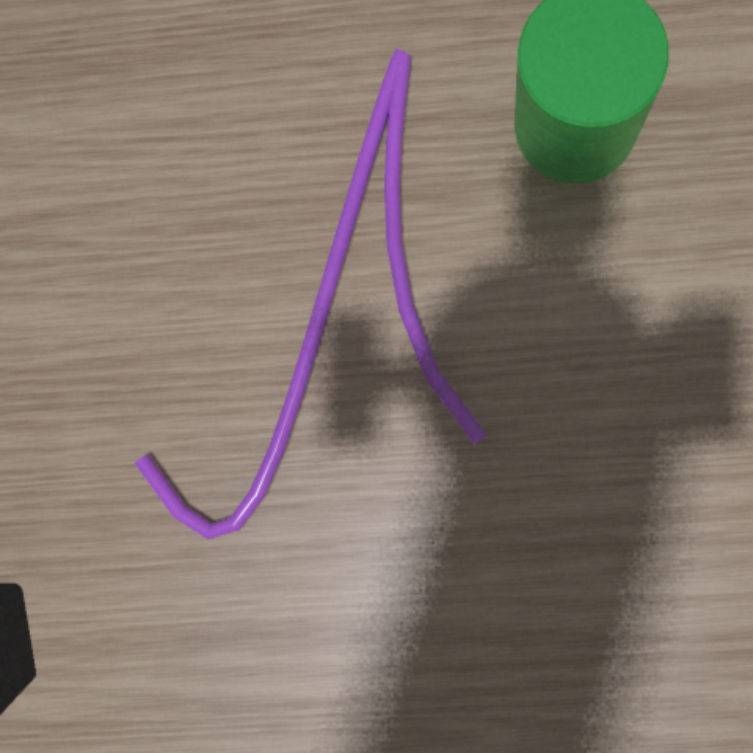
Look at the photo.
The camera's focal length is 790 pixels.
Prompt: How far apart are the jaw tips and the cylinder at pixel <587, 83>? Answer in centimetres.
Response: around 19.7cm

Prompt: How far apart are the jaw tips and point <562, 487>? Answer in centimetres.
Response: around 20.1cm

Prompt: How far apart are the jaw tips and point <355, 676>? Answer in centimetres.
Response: around 21.2cm

